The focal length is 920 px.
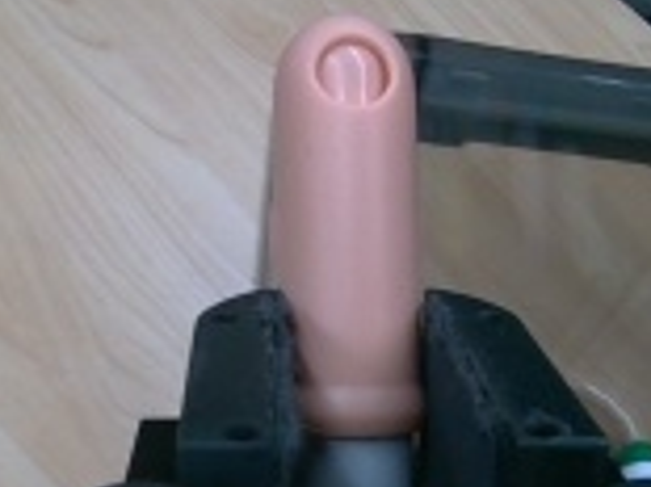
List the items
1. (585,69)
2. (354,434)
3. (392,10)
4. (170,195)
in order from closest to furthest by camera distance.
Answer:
1. (354,434)
2. (585,69)
3. (170,195)
4. (392,10)

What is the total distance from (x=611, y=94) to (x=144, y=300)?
0.171 m

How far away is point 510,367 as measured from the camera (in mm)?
86

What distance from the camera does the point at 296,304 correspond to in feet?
0.348

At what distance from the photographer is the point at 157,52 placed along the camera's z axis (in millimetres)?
400

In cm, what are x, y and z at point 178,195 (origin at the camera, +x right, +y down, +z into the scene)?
(-5.7, -1.8, 35.5)

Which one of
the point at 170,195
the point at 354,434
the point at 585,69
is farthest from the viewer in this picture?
the point at 170,195

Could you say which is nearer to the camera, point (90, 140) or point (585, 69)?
point (585, 69)

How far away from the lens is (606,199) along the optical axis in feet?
0.879

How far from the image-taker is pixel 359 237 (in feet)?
0.351

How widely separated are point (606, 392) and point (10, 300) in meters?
0.215

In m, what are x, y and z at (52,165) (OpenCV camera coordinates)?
(-0.106, -0.030, 0.353)

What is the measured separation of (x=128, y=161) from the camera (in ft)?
1.183

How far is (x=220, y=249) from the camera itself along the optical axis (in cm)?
34.2

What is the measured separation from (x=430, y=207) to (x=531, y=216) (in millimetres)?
30

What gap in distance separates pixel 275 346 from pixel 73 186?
0.902ft

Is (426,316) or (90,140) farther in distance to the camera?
(90,140)

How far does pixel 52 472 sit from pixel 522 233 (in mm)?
164

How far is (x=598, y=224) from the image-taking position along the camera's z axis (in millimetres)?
276

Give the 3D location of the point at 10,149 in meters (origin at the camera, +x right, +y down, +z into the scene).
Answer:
(-0.124, -0.037, 0.355)

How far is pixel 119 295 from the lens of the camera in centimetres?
32.3

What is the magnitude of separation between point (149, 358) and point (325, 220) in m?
0.215

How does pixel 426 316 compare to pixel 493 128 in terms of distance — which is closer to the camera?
pixel 426 316
